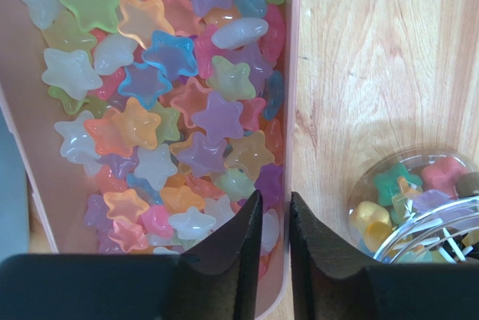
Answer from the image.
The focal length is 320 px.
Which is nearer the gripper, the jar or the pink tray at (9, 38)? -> The nearer one: the jar.
